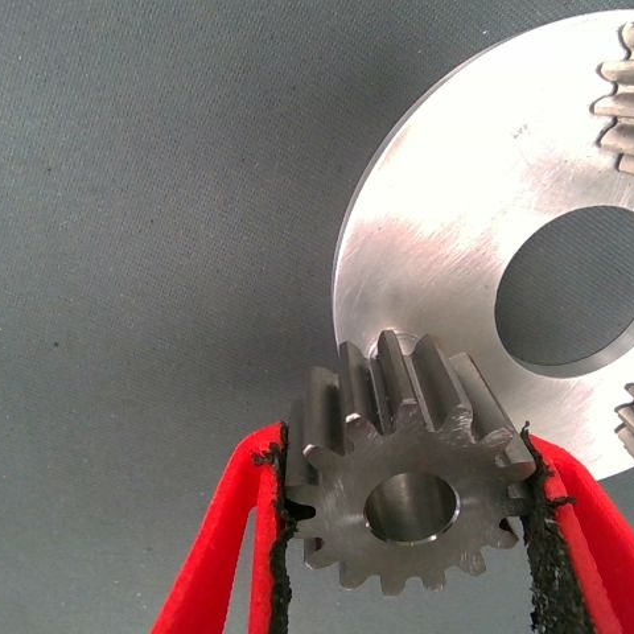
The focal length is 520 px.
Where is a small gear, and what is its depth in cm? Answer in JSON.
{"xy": [410, 462], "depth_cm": 8.0}
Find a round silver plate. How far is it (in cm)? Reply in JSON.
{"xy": [494, 155], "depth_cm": 11.5}
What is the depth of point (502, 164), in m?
0.116
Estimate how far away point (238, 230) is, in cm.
13.2
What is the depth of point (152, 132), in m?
0.120
